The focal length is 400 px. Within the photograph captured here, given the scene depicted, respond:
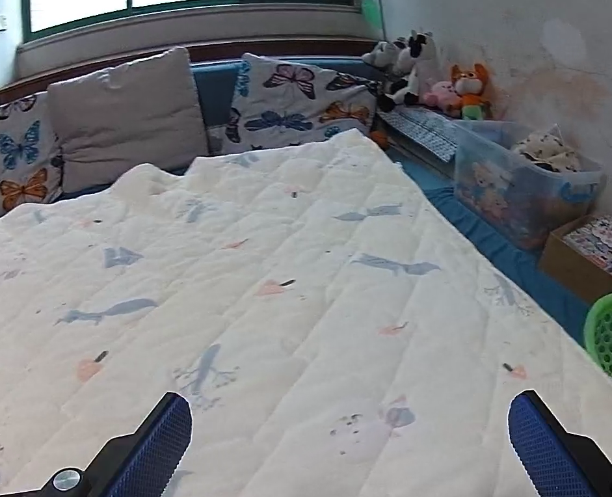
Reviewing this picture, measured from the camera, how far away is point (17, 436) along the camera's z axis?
0.713 feet

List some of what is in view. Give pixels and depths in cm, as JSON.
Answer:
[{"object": "cream quilt", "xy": [283, 310], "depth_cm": 33.6}]

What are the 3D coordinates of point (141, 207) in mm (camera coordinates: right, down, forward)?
(-217, -57, 496)

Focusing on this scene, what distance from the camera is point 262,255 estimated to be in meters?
0.40

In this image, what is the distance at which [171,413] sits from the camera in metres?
0.10

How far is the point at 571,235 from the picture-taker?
2.938 feet

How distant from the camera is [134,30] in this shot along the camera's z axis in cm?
182.6

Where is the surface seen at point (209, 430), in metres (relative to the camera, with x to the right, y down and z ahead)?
(-0.065, 0.117, 0.238)

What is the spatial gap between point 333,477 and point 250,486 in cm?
5.0

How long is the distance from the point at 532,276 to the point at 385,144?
3.007ft

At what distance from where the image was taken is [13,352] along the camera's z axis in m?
0.29

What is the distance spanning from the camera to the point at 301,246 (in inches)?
16.47

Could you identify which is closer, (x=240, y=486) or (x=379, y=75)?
(x=240, y=486)

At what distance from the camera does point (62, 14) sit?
1.74 metres

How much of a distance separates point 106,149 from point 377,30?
1.46m

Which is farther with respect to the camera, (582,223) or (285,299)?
(582,223)

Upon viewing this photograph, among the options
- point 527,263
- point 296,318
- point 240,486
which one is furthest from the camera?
point 527,263

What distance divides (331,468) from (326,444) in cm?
1.8
